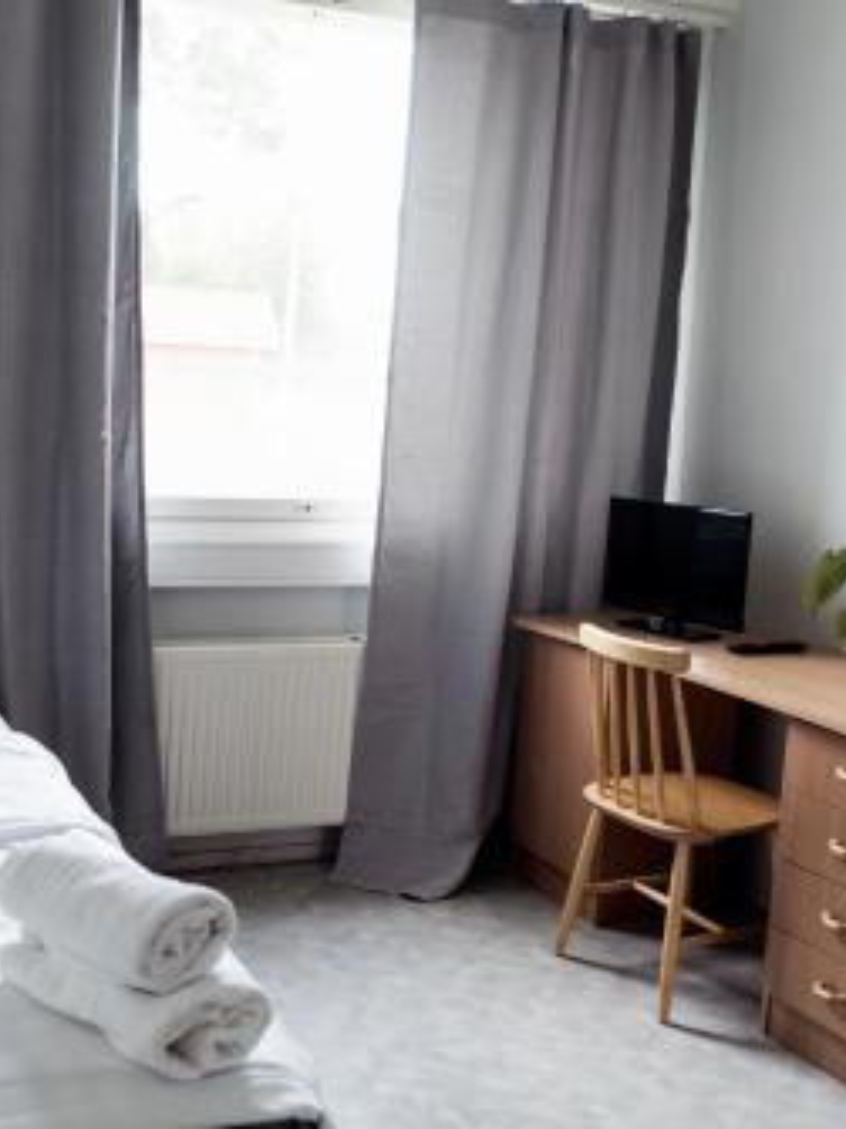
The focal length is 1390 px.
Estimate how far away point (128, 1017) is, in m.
1.467
